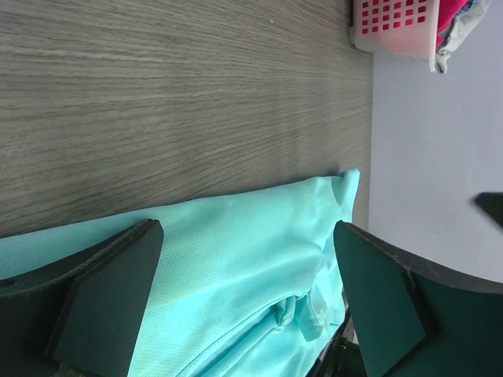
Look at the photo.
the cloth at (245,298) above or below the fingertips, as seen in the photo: Below.
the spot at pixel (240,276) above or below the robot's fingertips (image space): Below.
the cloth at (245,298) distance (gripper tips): 88 millimeters.
